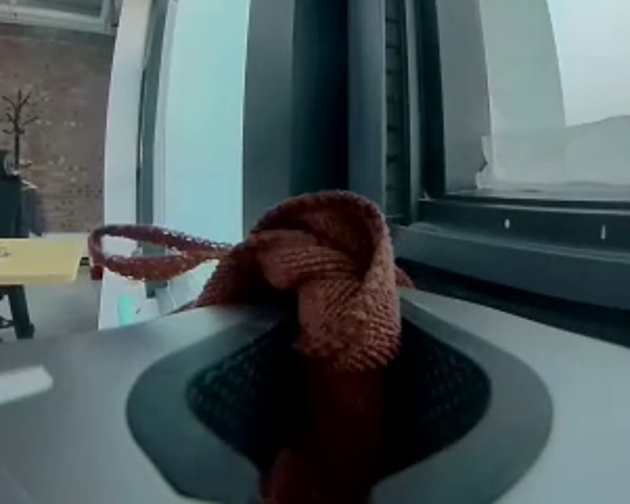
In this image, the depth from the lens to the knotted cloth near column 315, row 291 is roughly 92 mm.
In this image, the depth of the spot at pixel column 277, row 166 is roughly 173 mm.
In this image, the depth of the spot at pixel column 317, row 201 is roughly 94 mm.
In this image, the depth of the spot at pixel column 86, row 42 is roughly 2509 mm.
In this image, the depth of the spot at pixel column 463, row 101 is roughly 153 mm.
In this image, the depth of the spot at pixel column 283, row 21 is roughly 148 mm.
